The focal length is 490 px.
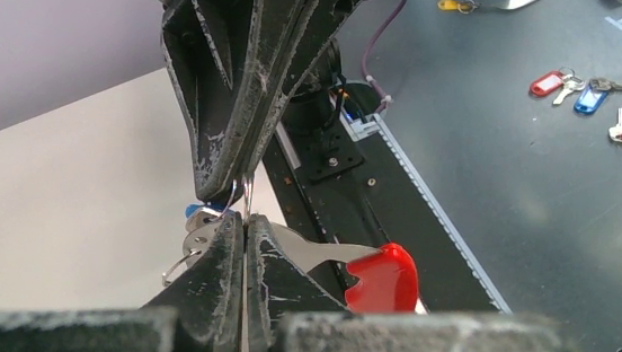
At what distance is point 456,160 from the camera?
22.95 inches

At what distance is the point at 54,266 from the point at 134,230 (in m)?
0.110

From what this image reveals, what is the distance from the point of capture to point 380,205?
1.836 ft

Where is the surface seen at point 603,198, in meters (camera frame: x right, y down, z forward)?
(0.294, 0.022, 0.529)

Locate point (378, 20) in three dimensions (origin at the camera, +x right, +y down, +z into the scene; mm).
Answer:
(102, -242, 765)

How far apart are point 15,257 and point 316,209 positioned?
1.310 ft

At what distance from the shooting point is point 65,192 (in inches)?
25.62

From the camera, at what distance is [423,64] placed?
0.690m

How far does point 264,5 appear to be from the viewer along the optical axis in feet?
0.504

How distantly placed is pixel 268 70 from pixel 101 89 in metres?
0.797

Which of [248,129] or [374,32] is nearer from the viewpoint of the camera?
[248,129]

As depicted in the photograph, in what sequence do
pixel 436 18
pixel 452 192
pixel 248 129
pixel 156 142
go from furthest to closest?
pixel 436 18 > pixel 156 142 > pixel 452 192 > pixel 248 129

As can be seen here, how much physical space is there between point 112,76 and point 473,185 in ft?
2.086

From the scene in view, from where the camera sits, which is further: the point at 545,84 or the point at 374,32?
the point at 374,32

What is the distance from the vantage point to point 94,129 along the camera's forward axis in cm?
72.2

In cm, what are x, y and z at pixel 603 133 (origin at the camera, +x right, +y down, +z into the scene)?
(32.2, -4.8, 57.7)

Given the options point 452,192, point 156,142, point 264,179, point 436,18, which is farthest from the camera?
point 436,18

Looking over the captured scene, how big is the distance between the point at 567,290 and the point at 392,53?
387mm

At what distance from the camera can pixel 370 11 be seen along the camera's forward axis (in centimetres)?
78.5

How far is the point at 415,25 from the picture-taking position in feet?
2.447

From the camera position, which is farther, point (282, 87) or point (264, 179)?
point (264, 179)

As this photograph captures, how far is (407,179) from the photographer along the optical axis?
575 millimetres

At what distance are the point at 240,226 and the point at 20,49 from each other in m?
0.794
